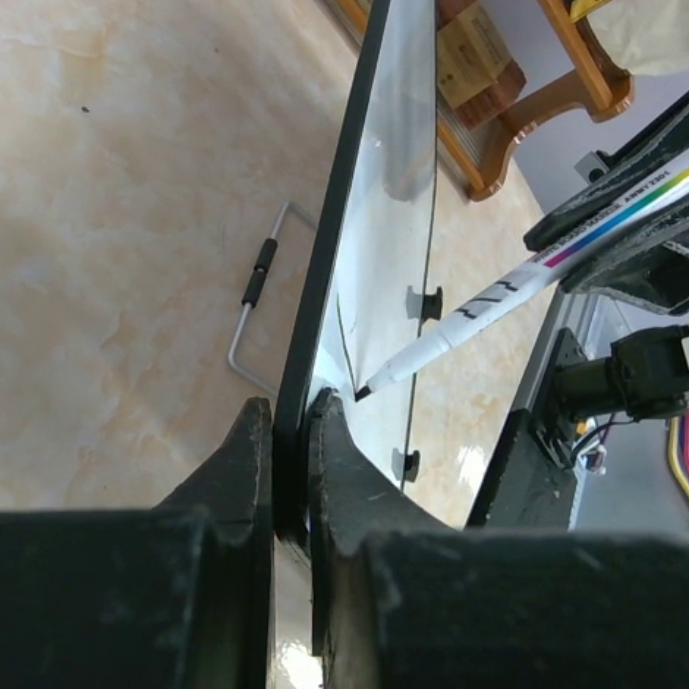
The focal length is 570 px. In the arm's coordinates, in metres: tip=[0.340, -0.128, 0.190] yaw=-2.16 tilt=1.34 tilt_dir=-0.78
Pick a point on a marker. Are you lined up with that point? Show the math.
Marker: pixel (547, 266)
Spot straight below the gripper: (68, 487)
Offset right in the picture: about 0.062 m
Offset up in the picture: about 0.046 m
Picture right, in the arm's axes = (cos(yaw), sin(yaw)) = (cos(-2.16), sin(-2.16)) = (-0.556, -0.831)
Picture up, in the arm's axes = (-sin(yaw), cos(yaw)) = (0.831, -0.556)
Move = offset right * picture right + offset up * picture up = 0.062 * (-0.556, -0.831) + 0.046 * (0.831, -0.556) = (0.004, -0.077) m
Target = tip + move = (0.340, -0.128) + (0.004, -0.077) = (0.344, -0.205) m
Length of the move = sqrt(0.004^2 + (-0.077)^2) = 0.077 m
Lined up (within 0.02 m)? 0.077 >= 0.02, so no
